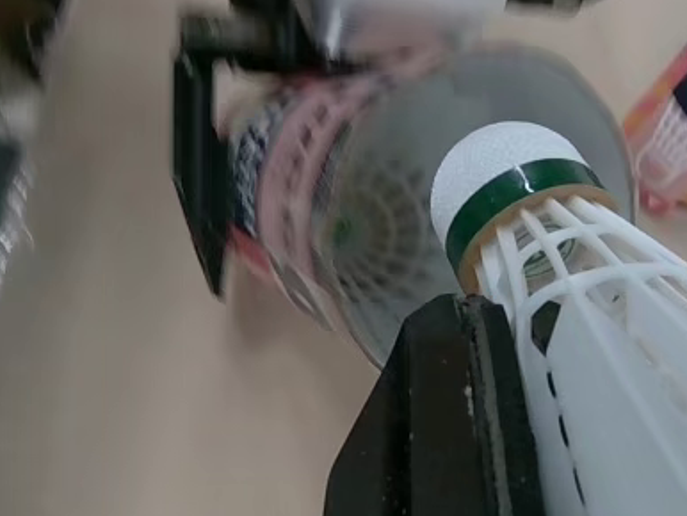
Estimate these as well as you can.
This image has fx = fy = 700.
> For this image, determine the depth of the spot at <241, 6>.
7.2 in.
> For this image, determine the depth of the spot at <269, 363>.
9.8 in.
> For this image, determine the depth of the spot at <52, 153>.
10.9 in.
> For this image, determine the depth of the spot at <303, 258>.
6.0 in.
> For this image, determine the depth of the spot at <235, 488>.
8.9 in.
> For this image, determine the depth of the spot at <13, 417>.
8.9 in.
